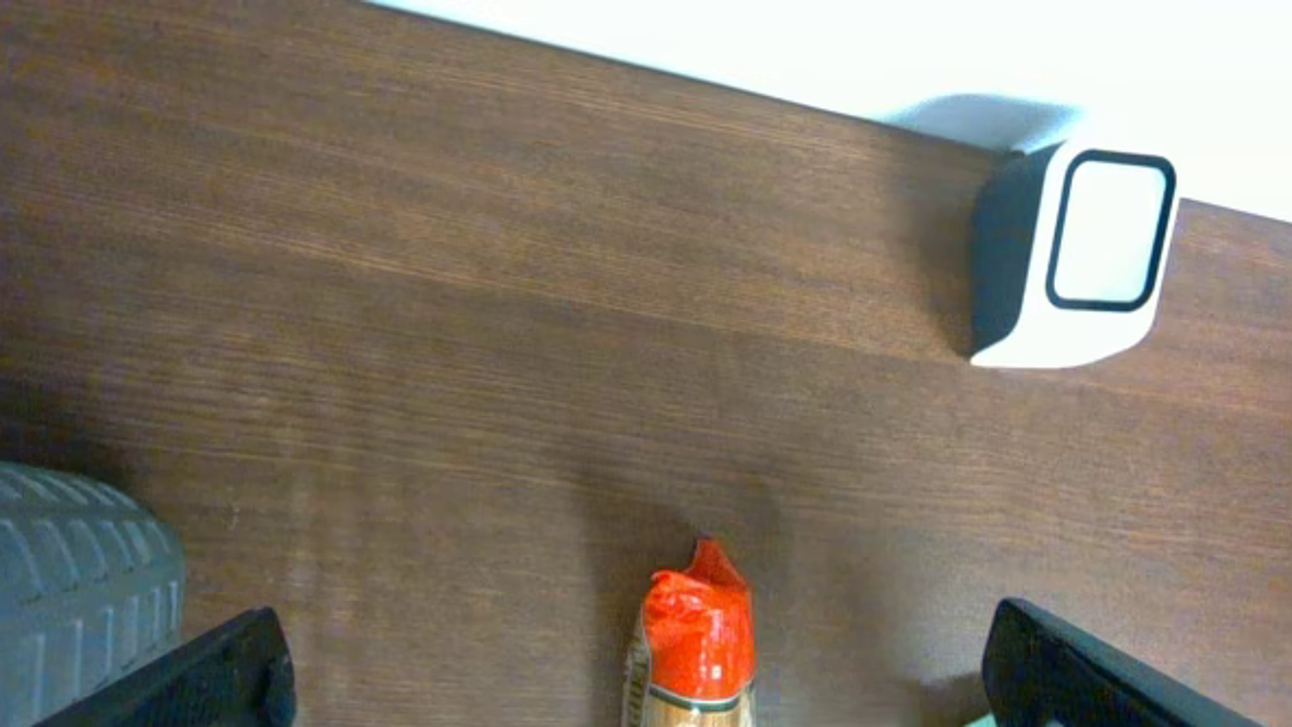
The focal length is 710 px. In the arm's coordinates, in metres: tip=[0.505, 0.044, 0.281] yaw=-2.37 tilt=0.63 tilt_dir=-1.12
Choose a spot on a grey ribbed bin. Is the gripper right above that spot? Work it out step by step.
Grey ribbed bin: at (62, 558)
Where the gripper would land: (518, 528)
Gap right in the image ~ -0.156 m
Gap up in the image ~ -0.004 m
Image right, in the arm's axes = (cos(yaw), sin(yaw)) = (cos(-2.37), sin(-2.37)) = (-0.717, -0.697)
Image up, in the arm's axes = (-sin(yaw), cos(yaw)) = (0.697, -0.717)
Move = gap right * image right + gap up * image up = -0.156 * (-0.717, -0.697) + (-0.004) * (0.697, -0.717) = (0.109, 0.112) m
New position = tip + move = (0.505, 0.044) + (0.109, 0.112) = (0.614, 0.156) m
Length of the move = sqrt(0.109**2 + 0.112**2) = 0.156 m
Lined up (within 0.02 m)? 0.156 >= 0.02, so no
